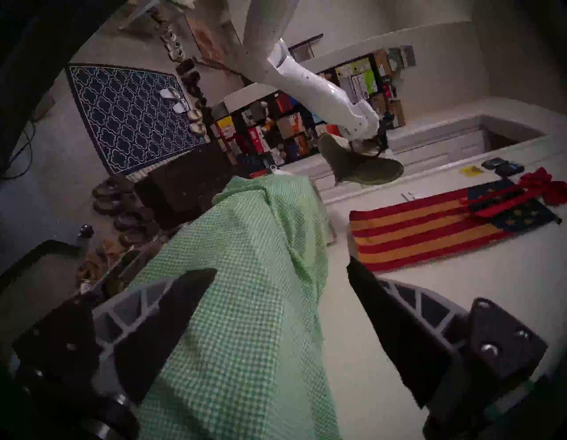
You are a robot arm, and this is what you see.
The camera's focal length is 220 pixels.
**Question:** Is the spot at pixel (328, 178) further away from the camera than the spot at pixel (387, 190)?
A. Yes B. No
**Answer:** A.

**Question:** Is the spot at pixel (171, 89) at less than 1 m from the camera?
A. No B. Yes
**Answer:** A.

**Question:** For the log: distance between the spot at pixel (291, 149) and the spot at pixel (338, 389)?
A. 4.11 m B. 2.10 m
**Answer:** B.

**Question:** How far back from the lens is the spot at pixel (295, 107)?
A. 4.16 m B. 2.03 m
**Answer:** B.

